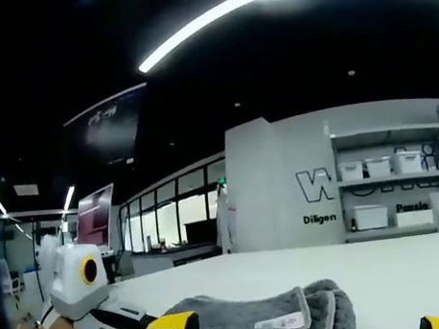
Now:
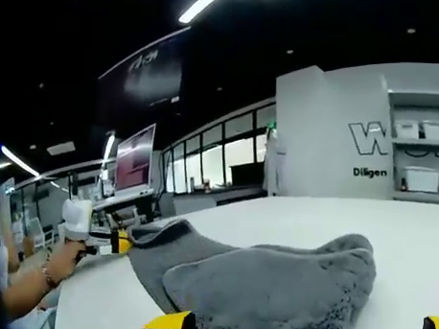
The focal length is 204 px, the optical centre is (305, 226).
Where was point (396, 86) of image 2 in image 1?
[338, 130]
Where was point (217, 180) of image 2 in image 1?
[172, 239]
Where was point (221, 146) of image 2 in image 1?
[175, 203]
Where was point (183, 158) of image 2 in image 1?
[139, 215]
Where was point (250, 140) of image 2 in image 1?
[202, 196]
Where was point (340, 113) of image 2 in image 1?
[286, 164]
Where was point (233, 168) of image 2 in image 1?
[187, 226]
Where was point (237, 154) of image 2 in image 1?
[190, 211]
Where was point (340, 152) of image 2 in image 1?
[289, 203]
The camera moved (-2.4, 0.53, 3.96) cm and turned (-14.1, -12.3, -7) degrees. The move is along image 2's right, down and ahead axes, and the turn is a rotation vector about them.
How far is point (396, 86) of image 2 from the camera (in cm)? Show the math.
In image 1: (338, 130)
Lens distortion: too large to triangulate
Depth ≈ 207.8 cm
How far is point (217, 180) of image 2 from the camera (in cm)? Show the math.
In image 1: (172, 239)
Lens distortion: too large to triangulate
Depth ≈ 479.7 cm
